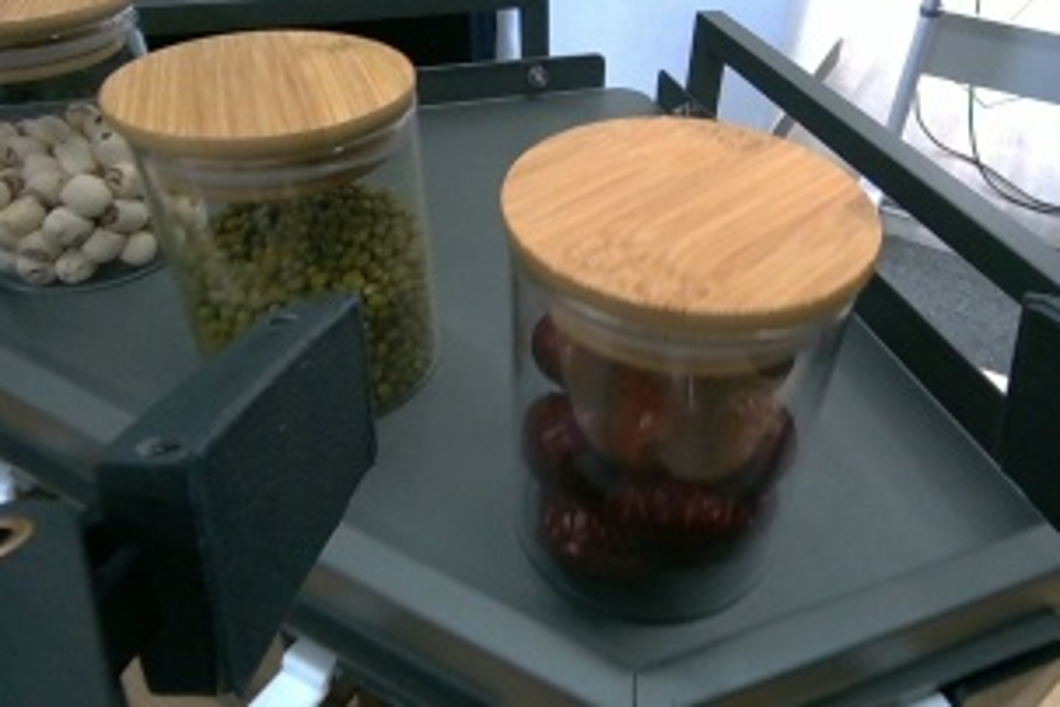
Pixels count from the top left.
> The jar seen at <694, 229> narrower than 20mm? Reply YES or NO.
NO.
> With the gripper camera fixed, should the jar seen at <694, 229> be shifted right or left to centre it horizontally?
left
